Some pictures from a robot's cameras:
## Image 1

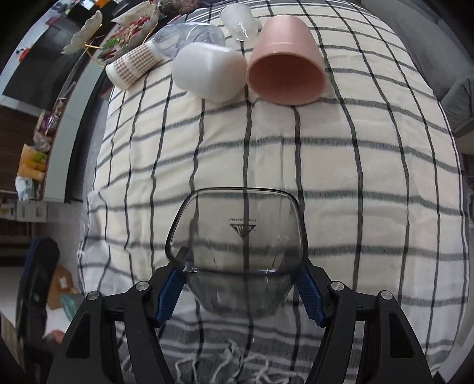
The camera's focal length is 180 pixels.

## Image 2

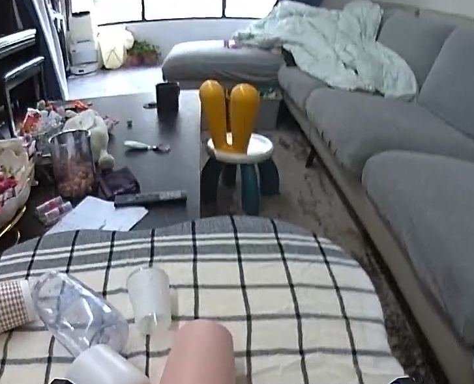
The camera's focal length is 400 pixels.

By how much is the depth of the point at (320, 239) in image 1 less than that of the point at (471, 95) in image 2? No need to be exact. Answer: 1323 mm
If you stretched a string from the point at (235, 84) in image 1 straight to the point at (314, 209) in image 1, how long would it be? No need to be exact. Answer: 147 mm
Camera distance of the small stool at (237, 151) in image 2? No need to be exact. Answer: 1496 mm
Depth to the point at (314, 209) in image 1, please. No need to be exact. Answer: 155 mm
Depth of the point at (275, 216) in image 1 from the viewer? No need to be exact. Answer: 155 mm
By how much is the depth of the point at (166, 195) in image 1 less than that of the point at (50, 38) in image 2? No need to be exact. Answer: 2805 mm
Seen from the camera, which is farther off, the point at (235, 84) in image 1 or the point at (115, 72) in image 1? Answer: the point at (115, 72) in image 1
